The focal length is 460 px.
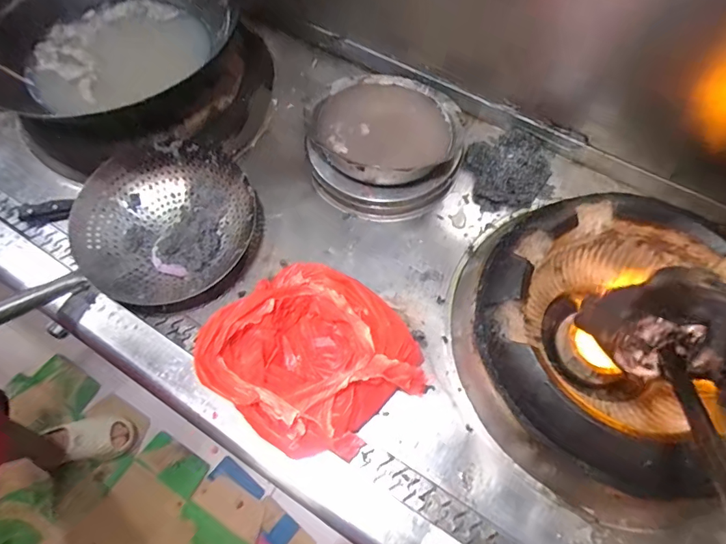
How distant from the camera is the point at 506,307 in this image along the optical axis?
694 millimetres

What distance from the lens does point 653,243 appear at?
2.533 feet

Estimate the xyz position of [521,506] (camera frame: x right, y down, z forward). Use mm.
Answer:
(230, 340, 664)

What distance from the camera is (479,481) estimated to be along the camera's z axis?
0.678 meters

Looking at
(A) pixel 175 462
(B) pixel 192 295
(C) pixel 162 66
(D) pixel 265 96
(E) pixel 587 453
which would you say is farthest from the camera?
(A) pixel 175 462

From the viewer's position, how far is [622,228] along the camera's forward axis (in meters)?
0.754

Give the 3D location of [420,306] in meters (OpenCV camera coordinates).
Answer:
(0.101, 0.061, 0.802)

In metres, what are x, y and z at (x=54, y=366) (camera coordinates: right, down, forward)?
(-0.887, 0.272, 1.316)

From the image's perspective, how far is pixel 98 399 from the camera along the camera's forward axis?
4.325 feet

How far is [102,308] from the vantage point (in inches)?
27.79

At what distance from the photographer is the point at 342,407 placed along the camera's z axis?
2.091 ft

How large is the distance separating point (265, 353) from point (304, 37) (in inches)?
28.47

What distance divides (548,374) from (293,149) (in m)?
0.689

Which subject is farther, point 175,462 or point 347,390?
point 175,462

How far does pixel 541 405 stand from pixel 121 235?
28.65 inches

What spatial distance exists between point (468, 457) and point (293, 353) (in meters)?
0.313

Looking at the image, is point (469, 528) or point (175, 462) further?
point (175, 462)

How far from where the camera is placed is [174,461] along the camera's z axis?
1.316 metres

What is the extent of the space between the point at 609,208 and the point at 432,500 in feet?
1.791

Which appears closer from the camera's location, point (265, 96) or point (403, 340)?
point (403, 340)

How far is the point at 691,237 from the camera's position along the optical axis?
2.369 ft

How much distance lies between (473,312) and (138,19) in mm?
921

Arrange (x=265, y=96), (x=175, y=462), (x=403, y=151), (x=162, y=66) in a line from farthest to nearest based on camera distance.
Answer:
(x=175, y=462) > (x=162, y=66) > (x=265, y=96) > (x=403, y=151)
